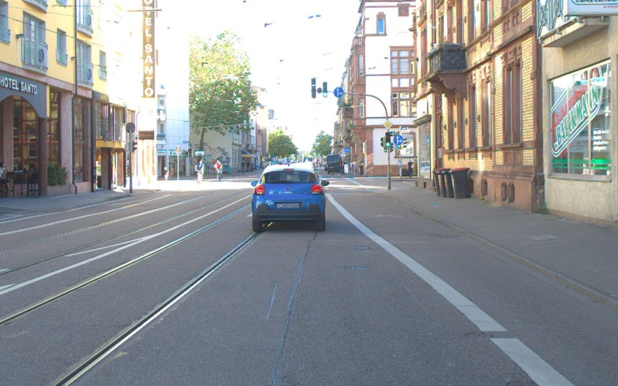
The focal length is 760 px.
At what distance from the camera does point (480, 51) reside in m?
26.6

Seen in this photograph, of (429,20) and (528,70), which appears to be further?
(429,20)

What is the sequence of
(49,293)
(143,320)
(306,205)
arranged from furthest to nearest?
(306,205) > (49,293) > (143,320)

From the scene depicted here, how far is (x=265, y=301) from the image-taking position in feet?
28.7

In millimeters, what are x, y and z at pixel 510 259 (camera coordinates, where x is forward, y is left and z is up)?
(12581, -3299, -1042)

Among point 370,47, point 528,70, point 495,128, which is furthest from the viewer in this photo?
point 370,47

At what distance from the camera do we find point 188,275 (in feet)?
35.9

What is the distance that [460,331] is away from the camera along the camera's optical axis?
713 cm

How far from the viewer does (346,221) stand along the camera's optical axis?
20.5 metres

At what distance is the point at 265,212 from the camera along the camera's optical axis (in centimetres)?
1680

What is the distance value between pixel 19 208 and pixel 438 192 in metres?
16.4

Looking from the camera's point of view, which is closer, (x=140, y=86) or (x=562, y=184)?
(x=562, y=184)

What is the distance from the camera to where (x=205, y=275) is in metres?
11.1

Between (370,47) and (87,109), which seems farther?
(370,47)

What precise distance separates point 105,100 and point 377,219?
26.5 m

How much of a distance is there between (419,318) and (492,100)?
60.6ft

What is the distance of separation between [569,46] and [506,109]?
18.2 ft

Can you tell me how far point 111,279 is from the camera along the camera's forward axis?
35.0 ft

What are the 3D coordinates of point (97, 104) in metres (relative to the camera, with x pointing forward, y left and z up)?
(43.62, 12.09, 4.82)

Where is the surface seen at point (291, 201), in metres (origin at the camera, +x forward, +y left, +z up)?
(16.80, 0.40, -0.17)

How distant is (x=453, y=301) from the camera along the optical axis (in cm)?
865

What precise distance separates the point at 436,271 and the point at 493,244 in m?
3.49

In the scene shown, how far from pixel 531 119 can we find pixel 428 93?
17.5 metres
